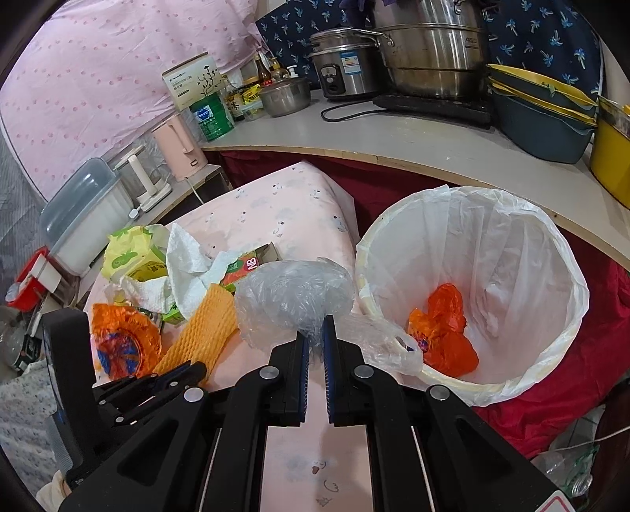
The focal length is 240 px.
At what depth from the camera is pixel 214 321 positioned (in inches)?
9.11

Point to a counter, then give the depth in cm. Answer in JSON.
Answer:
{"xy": [394, 138], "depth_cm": 38.0}

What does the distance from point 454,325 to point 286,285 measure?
1.072 feet

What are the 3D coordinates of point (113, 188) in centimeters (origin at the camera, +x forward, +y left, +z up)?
(58.9, 69.5, 26.3)

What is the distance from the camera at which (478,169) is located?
267 mm

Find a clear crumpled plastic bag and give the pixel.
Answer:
(293, 301)

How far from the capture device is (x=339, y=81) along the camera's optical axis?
1.892 ft

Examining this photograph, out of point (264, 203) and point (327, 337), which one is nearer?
point (327, 337)

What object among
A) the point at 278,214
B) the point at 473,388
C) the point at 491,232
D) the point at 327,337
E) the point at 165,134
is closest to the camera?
the point at 327,337

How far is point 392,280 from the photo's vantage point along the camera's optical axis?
1.021ft

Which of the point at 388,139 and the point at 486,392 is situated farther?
the point at 388,139

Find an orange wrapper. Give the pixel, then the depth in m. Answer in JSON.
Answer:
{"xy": [445, 327], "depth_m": 0.348}

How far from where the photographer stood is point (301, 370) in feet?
0.27

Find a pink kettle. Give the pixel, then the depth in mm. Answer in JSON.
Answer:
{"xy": [179, 146], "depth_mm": 692}

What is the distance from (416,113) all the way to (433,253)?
1.138ft

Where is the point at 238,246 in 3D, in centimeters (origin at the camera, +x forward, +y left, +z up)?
(34.5, 11.5, 2.7)

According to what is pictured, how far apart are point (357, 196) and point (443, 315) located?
374mm

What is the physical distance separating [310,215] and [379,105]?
1.204 ft

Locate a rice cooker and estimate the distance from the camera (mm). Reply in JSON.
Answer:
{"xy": [347, 67], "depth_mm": 535}

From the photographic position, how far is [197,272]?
0.29 metres

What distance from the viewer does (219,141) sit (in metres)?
0.77

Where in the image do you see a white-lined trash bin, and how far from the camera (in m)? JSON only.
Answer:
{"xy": [512, 252], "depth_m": 0.249}

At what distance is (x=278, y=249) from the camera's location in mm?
312
